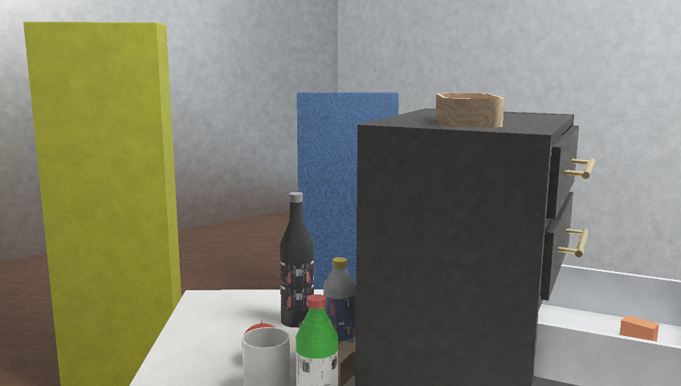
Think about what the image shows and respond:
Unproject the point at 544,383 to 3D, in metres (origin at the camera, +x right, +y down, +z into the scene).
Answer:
(0.371, 0.346, 1.119)

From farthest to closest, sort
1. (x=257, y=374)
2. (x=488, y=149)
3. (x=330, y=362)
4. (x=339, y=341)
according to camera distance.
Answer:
(x=339, y=341) > (x=257, y=374) > (x=330, y=362) > (x=488, y=149)

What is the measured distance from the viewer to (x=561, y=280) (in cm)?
114.9

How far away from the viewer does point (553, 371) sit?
90.0 cm

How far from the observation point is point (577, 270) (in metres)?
1.133

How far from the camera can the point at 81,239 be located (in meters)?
2.181

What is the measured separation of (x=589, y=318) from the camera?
1.108m

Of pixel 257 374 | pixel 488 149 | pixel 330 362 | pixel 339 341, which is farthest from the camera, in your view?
pixel 339 341

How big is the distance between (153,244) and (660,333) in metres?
1.663

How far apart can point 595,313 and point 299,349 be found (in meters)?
0.554

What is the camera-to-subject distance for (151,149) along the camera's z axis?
6.951 feet

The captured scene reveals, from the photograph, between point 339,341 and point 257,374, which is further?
point 339,341

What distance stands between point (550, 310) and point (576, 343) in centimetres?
27.0

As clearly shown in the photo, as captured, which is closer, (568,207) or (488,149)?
(488,149)

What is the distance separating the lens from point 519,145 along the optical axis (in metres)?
0.835

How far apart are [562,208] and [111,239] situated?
1674mm

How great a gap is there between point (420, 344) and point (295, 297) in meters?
0.473

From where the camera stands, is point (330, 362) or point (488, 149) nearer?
point (488, 149)

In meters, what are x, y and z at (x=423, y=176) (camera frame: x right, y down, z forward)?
(0.121, -0.024, 0.901)

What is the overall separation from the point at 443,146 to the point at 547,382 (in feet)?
1.740

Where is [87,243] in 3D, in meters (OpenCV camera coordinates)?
(-0.897, 0.178, 2.184)

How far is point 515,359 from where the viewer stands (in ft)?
2.938

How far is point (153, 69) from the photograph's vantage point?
206.2 cm
